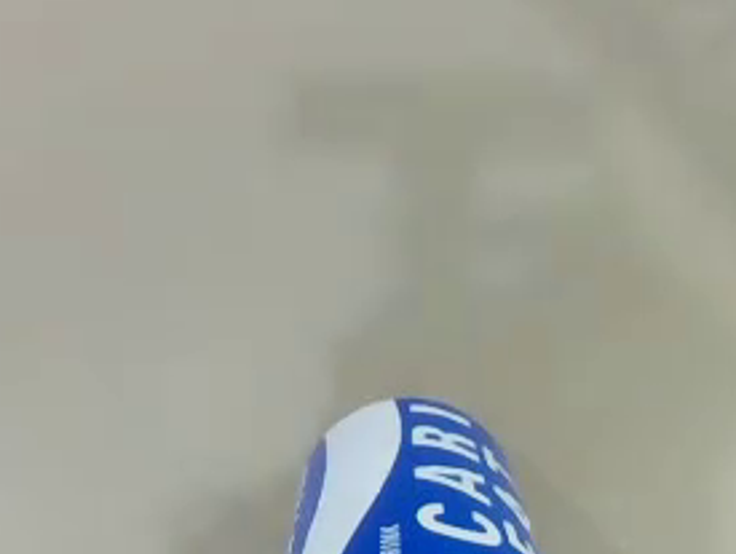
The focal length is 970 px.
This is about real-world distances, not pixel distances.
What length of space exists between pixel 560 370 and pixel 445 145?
0.066 meters

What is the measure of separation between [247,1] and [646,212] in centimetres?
11.8

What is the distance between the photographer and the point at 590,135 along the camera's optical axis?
9.86 inches

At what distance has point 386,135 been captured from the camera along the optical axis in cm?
25.1

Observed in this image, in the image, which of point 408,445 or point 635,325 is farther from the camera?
point 635,325

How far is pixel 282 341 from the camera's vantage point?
0.252m

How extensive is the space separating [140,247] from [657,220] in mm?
136

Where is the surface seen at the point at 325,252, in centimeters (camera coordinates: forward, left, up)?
(25.1, 1.1, 0.6)

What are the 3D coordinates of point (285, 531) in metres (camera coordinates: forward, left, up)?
(0.252, 0.022, -0.067)

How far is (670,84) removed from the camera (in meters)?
0.250

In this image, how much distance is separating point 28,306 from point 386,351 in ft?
0.318

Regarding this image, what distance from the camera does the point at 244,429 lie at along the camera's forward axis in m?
0.252

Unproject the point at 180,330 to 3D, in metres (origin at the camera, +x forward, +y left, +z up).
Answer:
(0.252, 0.049, -0.013)

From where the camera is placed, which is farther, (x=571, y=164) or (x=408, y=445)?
(x=571, y=164)

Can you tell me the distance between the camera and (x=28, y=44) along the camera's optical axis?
25.1 cm

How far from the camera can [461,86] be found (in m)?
0.251

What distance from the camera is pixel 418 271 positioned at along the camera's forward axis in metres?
0.251

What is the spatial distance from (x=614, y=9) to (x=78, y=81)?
14.3cm

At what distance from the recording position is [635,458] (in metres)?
0.251

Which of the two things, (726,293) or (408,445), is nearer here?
(408,445)

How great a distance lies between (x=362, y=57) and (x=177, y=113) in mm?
50
